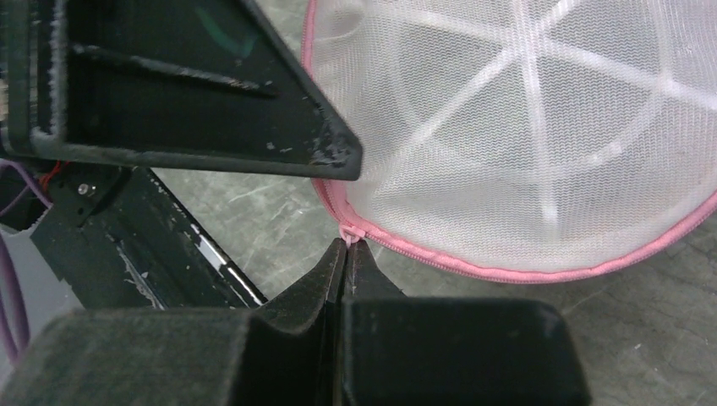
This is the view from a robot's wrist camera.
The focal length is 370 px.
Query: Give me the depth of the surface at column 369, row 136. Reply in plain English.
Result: In camera coordinates, the surface at column 369, row 136 has a depth of 146 millimeters.
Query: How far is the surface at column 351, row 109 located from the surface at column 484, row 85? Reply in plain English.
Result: Between the surface at column 351, row 109 and the surface at column 484, row 85, the distance is 52 millimeters.
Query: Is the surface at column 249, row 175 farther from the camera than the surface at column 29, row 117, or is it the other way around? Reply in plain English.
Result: In terms of distance to the camera, between the surface at column 249, row 175 and the surface at column 29, row 117 the larger belongs to the surface at column 249, row 175.
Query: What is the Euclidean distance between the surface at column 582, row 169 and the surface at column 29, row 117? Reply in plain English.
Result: The surface at column 582, row 169 and the surface at column 29, row 117 are 163 millimeters apart.
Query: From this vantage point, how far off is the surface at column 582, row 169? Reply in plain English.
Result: Relative to the camera, the surface at column 582, row 169 sits at a depth of 136 millimeters.
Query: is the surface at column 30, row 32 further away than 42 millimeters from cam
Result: yes
